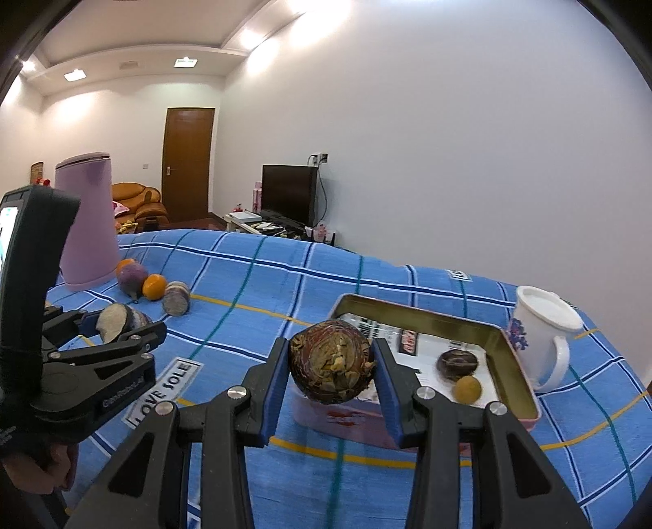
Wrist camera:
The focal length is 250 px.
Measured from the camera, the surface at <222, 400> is 71 millimeters away.
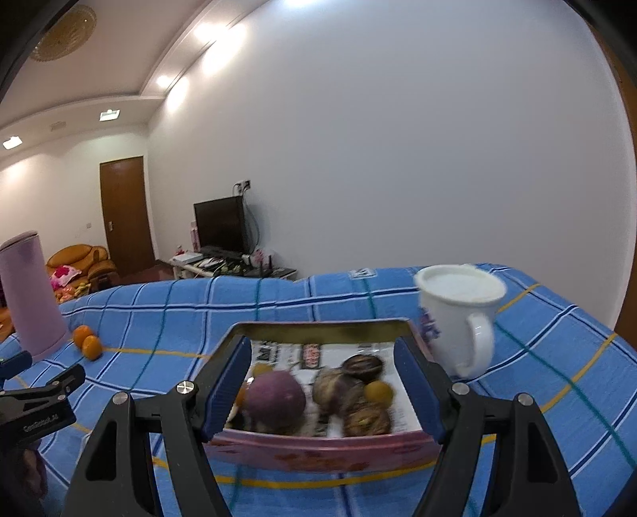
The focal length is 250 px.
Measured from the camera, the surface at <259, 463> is 138 millimeters away.
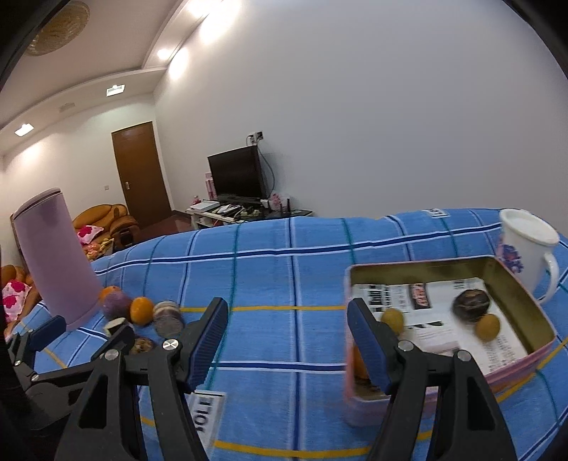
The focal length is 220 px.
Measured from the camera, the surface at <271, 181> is 1759 millimeters away.
